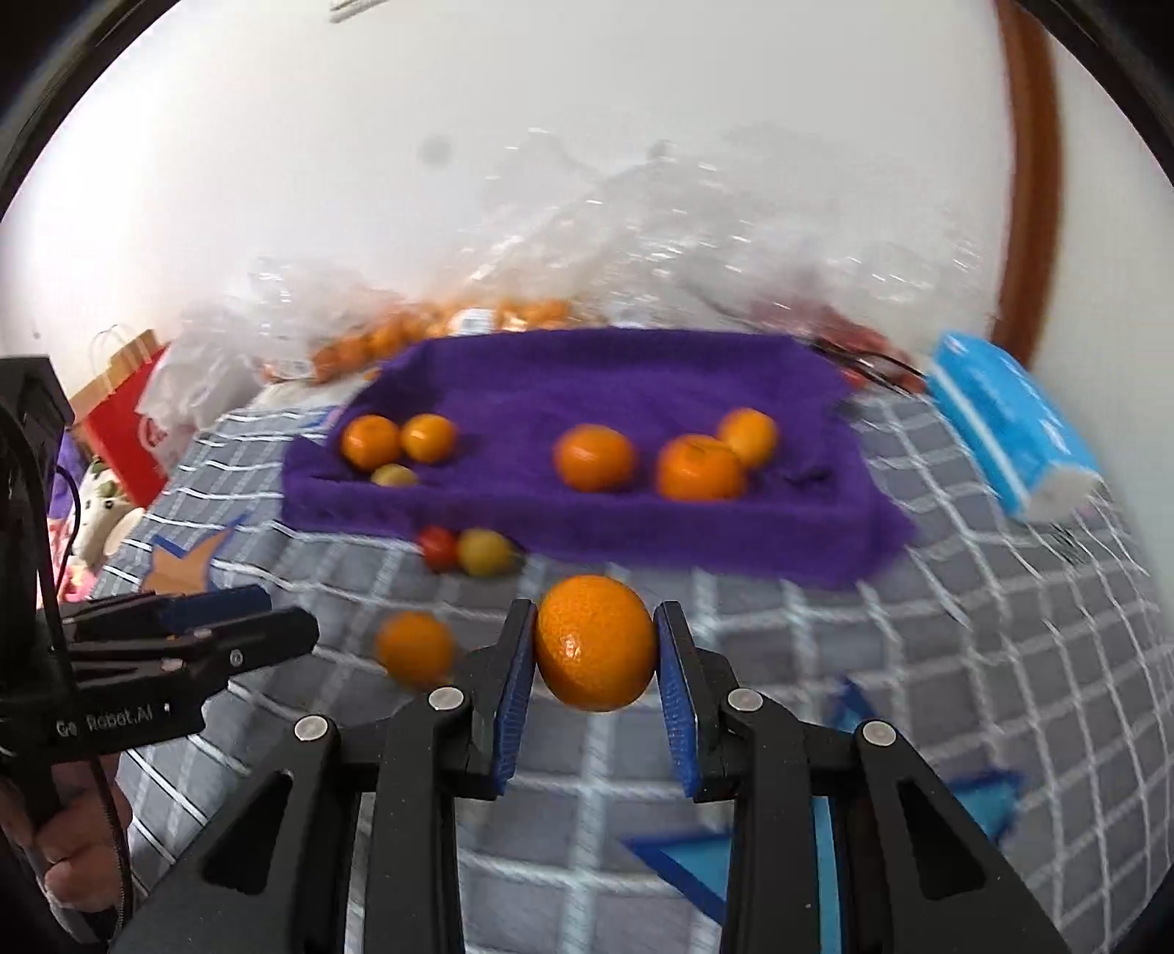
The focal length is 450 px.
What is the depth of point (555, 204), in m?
0.371
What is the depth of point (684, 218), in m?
0.365
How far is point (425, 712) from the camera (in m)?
0.072
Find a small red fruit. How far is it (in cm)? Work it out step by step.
Location: (438, 544)
Endpoints: (432, 526), (447, 571)
Size in the image = √((447 - 432)² + (571 - 526)²) = 47 px
Real size ≈ 2.5 cm
Distance from the camera = focal length · real size / size in the image = 450 · 2.5 / 47 = 23.9 cm
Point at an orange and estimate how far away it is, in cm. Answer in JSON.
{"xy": [596, 637], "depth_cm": 10.2}
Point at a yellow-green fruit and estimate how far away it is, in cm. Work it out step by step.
Location: (483, 551)
Endpoints: (458, 552), (516, 552)
Size in the image = 516 - 458 = 58 px
Real size ≈ 2.9 cm
Distance from the camera = focal length · real size / size in the image = 450 · 2.9 / 58 = 22.5 cm
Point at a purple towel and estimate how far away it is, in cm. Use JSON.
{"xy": [813, 521], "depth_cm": 18.9}
